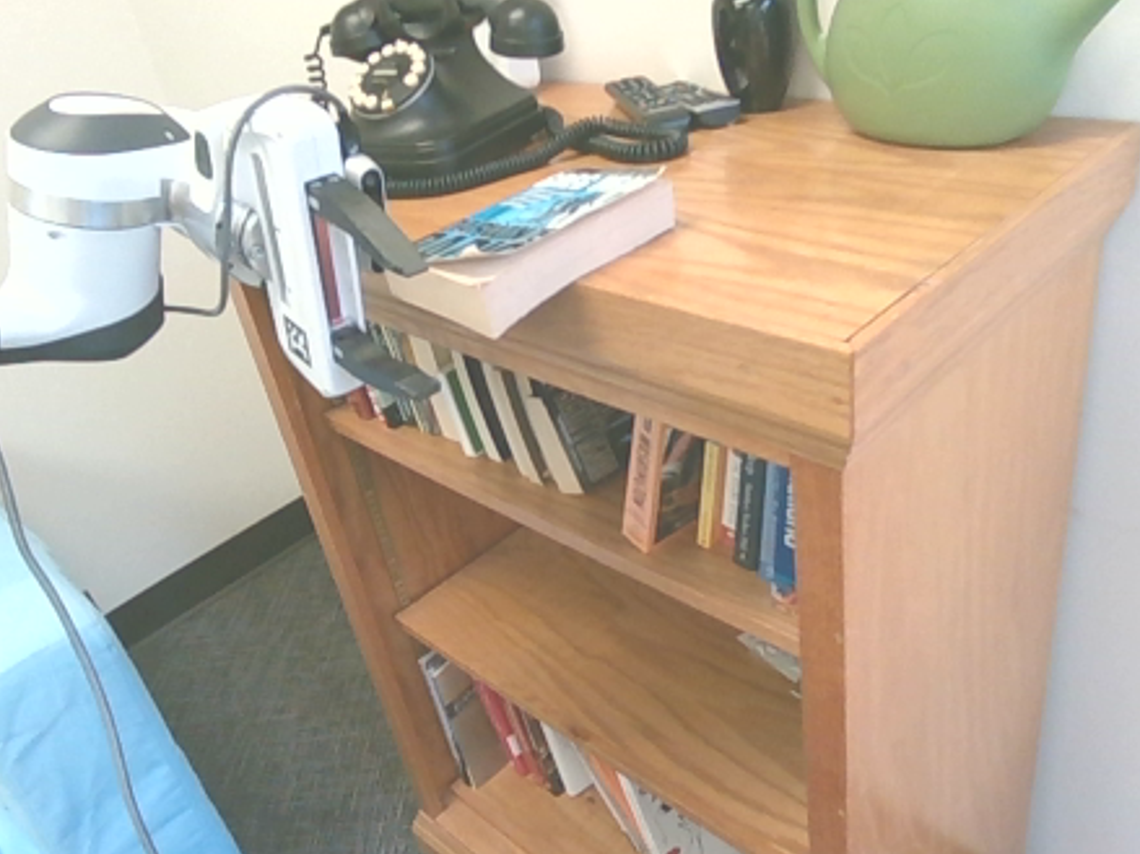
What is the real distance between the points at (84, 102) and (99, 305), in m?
0.132
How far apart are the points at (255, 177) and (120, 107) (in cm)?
11.5
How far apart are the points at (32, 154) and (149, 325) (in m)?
0.137
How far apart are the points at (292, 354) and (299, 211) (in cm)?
14.0
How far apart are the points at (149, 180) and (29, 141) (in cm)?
7.2
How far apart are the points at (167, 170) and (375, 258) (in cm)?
21.0
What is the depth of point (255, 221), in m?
0.672
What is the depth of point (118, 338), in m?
0.718
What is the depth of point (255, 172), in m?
0.651
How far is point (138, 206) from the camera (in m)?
0.686
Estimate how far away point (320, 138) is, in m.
0.609
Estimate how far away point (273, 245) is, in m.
0.681
